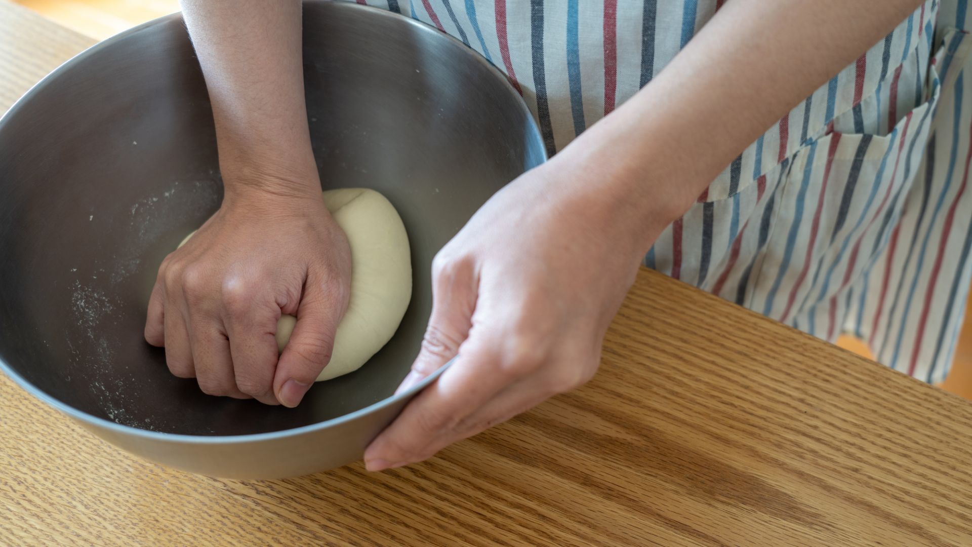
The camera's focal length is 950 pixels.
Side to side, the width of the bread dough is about 5.7 inches.
